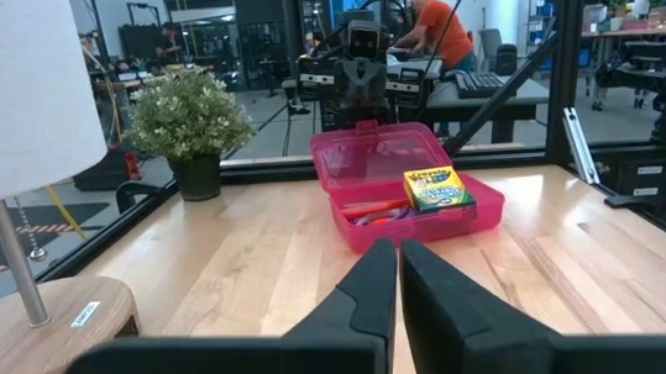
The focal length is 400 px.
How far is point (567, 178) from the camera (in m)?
0.679
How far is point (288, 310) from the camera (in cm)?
38.9
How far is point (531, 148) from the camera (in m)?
0.792
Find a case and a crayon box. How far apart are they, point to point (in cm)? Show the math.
Case: at (396, 190), depth ≈ 61.0 cm
Crayon box: at (438, 189), depth ≈ 53.1 cm
Difference across the image ≈ 4.9 cm
Depth difference = 61.0 − 53.1 = 7.9 cm
Distance = √(difference across the image² + depth difference²) = √(4.9² + 7.9²) = 9.3 cm
